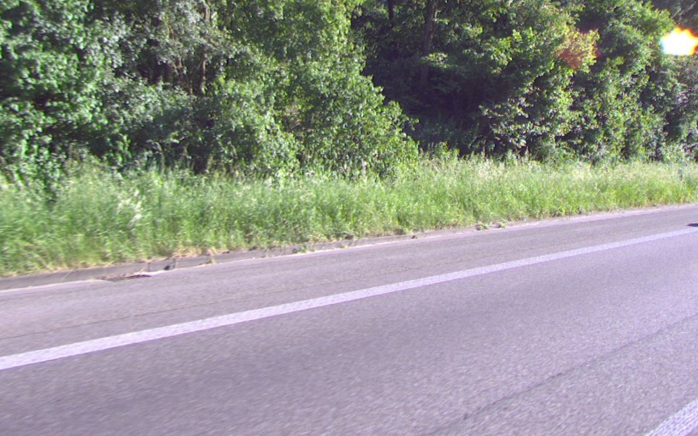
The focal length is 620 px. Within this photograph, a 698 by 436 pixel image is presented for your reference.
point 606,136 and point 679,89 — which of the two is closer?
point 606,136

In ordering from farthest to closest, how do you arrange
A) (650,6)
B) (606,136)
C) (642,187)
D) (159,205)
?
(650,6) → (606,136) → (642,187) → (159,205)

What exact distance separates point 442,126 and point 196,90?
893 cm

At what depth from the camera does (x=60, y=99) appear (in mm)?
10814

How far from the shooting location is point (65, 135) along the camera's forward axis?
11387 mm

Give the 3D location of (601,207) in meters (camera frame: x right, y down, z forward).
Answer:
(7.10, -0.32, 18.12)

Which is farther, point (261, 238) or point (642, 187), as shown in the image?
point (642, 187)

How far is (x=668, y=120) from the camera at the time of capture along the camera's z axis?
31.5 meters

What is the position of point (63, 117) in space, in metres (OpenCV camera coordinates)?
(-5.60, -1.89, 11.70)

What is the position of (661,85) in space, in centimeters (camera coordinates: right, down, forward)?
(1484, -612, 3020)

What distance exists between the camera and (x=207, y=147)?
1297 cm

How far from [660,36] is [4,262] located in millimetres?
30645

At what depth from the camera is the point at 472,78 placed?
25.6 meters

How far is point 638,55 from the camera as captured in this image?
92.0ft

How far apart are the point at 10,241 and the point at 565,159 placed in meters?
17.3

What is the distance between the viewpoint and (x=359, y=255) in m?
9.54

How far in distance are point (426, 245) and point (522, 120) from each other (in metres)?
12.4

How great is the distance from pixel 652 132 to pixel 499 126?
12.7 metres

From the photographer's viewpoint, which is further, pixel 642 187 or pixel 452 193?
pixel 642 187

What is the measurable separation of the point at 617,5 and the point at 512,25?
769 cm

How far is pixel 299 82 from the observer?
15.3m

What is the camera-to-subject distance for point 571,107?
78.6 ft

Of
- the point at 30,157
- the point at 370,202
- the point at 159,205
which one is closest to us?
the point at 159,205
